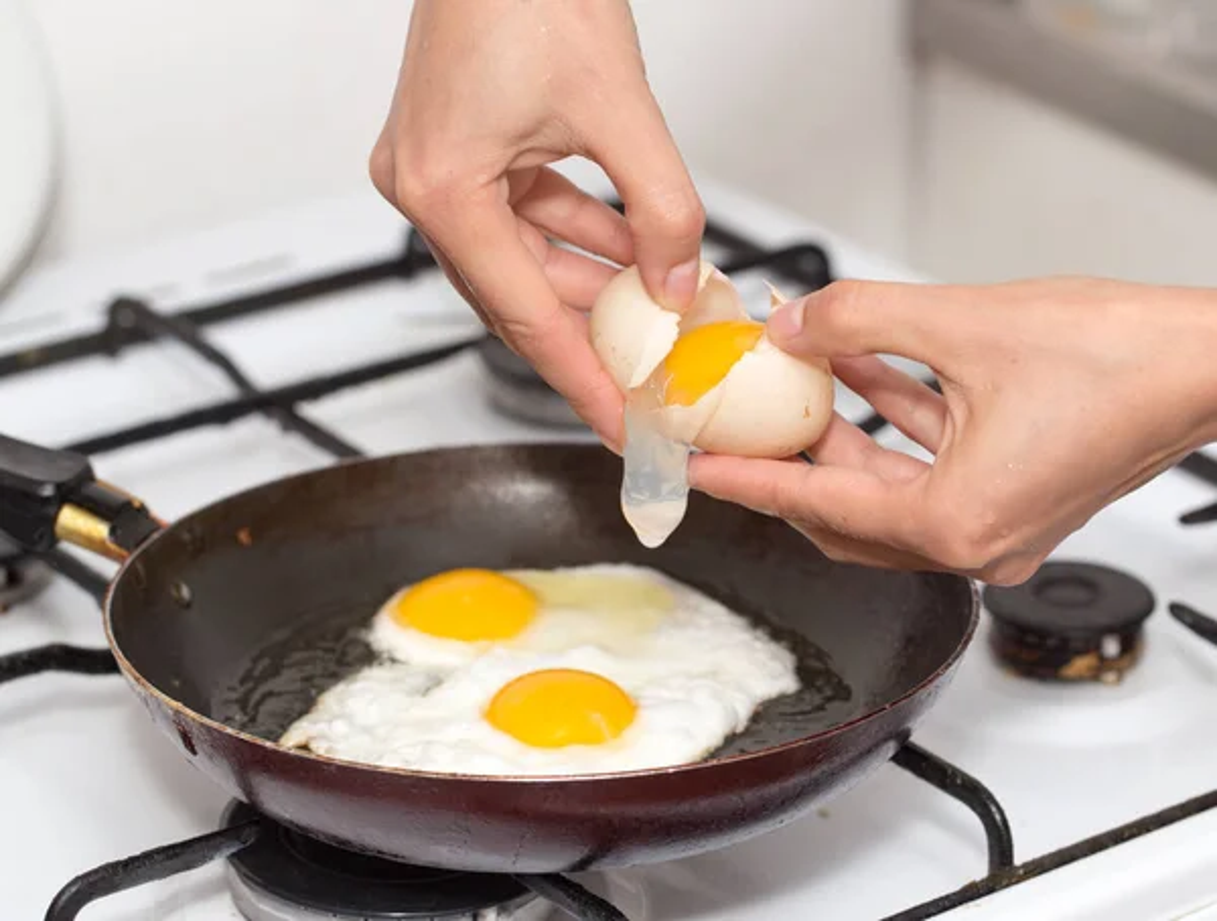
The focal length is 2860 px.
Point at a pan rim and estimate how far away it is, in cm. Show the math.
Pixel: (473, 775)
Edges: (102, 617), (948, 672)
Size in pixels = √((948 - 102)² + (672 - 617)²) = 848 px
Physical size ≈ 20.4 cm
Depth = focal length × physical size / size in pixels = 2860 × 20.4 / 848 = 68.8 cm
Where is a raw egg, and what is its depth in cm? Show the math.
Pixel: (698, 390)
Edges: (635, 268), (719, 453)
Size in pixels = √((719 - 635)² + (453 - 268)²) = 203 px
Physical size ≈ 5.2 cm
Depth = focal length × physical size / size in pixels = 2860 × 5.2 / 203 = 73.3 cm
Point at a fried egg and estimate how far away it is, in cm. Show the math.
Pixel: (560, 696)
Edges: (280, 741), (796, 664)
Size in pixels = √((796 - 280)² + (741 - 664)²) = 522 px
Physical size ≈ 13.5 cm
Depth = focal length × physical size / size in pixels = 2860 × 13.5 / 522 = 74.0 cm
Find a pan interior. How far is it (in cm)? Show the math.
Pixel: (493, 508)
Edges: (128, 569), (968, 593)
Size in pixels = √((968 - 128)² + (593 - 569)²) = 840 px
Physical size ≈ 23.7 cm
Depth = focal length × physical size / size in pixels = 2860 × 23.7 / 840 = 80.7 cm
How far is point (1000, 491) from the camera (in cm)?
66.0
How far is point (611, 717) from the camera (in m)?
0.722
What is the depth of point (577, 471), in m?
0.838
